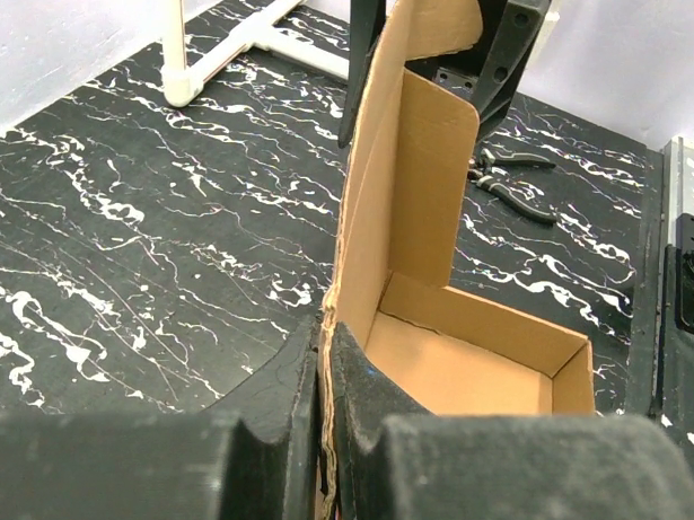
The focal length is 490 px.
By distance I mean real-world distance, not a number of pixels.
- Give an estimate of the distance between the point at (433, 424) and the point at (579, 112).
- I get 866 mm.
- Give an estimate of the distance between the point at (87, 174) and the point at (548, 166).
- I get 574 mm.
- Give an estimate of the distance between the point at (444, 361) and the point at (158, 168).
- I get 365 mm.
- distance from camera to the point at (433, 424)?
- Roughly 33 mm from the viewpoint.
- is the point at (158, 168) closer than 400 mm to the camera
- Nope.
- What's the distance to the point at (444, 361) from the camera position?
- Somewhere near 446 mm.
